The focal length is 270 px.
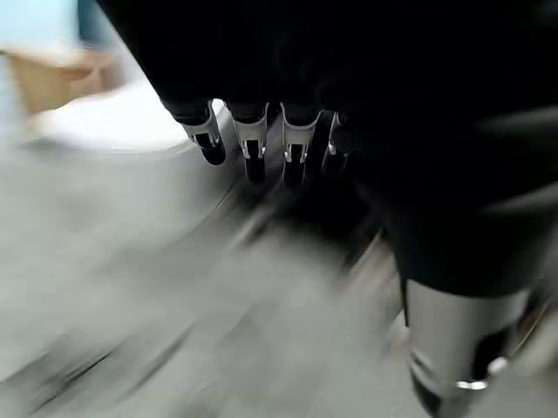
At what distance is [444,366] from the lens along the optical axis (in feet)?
0.29

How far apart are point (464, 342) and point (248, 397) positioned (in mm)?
571

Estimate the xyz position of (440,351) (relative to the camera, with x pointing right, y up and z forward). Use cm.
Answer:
(4.8, -3.9, 8.5)

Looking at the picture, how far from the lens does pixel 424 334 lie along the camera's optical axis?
86 mm

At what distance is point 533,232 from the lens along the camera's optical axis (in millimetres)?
56

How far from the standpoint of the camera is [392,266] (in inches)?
35.66

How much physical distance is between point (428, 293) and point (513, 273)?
0.82 inches

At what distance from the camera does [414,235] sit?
0.224 ft

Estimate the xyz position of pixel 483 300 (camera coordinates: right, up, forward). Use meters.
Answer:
(0.051, -0.019, 0.070)

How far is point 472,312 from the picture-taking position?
0.238ft

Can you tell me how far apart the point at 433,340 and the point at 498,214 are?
48 mm

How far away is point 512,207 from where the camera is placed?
54 mm

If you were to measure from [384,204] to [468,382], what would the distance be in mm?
67

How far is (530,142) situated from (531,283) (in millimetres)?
38

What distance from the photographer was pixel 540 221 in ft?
0.18

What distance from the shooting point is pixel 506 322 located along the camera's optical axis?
0.236 feet

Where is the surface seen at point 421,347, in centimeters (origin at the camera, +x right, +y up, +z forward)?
(4.5, -4.0, 9.0)

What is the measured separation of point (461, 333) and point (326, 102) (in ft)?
0.24
